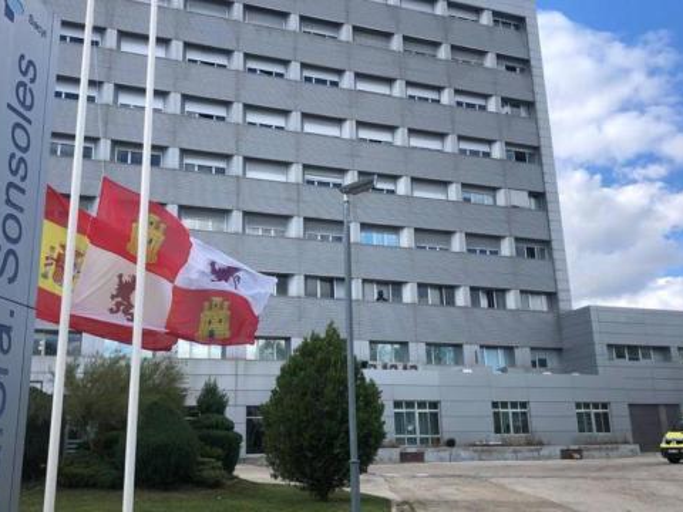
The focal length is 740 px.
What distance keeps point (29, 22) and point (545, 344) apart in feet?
152

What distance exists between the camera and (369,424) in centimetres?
1663

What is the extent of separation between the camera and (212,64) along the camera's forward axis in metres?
45.8

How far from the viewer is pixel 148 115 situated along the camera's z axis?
10459 mm

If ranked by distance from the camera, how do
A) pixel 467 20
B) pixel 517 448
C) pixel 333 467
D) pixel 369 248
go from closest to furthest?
pixel 333 467 → pixel 517 448 → pixel 369 248 → pixel 467 20

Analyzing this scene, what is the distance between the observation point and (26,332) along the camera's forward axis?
21.5 feet

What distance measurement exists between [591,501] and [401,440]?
23.6m

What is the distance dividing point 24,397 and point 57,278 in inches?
178

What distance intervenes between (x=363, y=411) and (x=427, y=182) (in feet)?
113

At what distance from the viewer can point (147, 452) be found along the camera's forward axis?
55.3 ft

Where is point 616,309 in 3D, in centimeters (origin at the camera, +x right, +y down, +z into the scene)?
(1804, 350, 4871)

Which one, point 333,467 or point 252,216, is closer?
point 333,467

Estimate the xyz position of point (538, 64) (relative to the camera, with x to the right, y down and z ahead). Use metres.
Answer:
(15.08, -14.65, 56.74)

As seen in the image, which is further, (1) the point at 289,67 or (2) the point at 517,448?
(1) the point at 289,67

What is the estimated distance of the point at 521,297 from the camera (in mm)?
49989

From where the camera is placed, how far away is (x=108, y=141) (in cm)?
4129

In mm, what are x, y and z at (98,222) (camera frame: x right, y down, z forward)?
(-3609, -497, 10886)

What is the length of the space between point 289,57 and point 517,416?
26634 mm

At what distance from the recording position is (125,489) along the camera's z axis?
8.69 metres

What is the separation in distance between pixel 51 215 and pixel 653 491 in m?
17.8

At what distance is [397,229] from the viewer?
47494 mm

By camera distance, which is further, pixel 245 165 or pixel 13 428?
pixel 245 165

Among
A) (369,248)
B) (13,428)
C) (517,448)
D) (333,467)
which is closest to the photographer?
(13,428)
